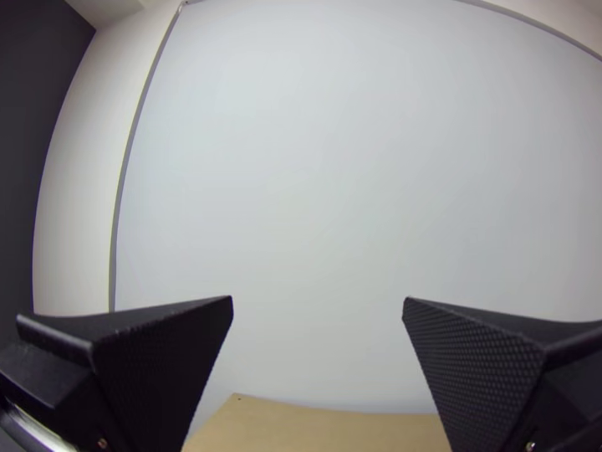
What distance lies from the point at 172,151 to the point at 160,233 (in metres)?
0.21

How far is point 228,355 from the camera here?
0.60 m

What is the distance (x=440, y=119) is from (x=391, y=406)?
2.206 feet

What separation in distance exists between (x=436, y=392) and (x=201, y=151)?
0.69 meters

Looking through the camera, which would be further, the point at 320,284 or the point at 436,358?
the point at 320,284

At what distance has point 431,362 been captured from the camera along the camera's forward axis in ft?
0.26

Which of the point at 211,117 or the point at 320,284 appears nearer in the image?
the point at 320,284

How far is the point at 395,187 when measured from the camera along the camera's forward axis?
586 mm

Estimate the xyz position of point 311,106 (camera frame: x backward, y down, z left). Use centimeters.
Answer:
(-63.1, -27.6, -2.2)

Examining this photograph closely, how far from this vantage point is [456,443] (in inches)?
2.25

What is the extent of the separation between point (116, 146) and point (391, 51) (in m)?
0.83

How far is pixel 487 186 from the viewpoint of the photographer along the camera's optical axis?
1.815ft

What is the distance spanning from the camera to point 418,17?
61.4 cm

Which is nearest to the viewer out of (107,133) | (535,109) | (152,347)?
(152,347)

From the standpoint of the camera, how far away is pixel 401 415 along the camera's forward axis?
51.1cm

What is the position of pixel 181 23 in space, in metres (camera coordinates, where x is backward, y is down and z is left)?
(-0.735, -0.683, 0.413)

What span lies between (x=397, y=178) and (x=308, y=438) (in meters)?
0.56

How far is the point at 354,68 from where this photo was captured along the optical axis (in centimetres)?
62.5

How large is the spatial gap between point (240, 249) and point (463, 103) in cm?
63.1

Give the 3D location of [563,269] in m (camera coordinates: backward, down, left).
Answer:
(-0.498, 0.110, -0.658)

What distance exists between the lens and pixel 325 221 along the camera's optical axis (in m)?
0.60

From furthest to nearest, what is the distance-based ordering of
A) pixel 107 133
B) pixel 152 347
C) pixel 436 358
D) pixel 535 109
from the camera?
pixel 107 133 → pixel 535 109 → pixel 436 358 → pixel 152 347
